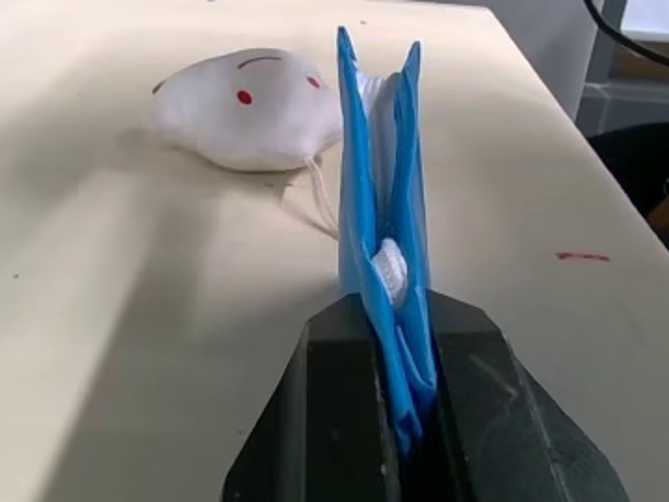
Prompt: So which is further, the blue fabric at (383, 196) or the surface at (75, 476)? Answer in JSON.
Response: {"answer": "surface at (75, 476)"}

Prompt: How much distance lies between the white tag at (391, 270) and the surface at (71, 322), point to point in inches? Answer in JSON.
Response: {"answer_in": 6.2}

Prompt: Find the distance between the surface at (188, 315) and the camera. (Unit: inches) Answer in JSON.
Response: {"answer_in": 8.8}

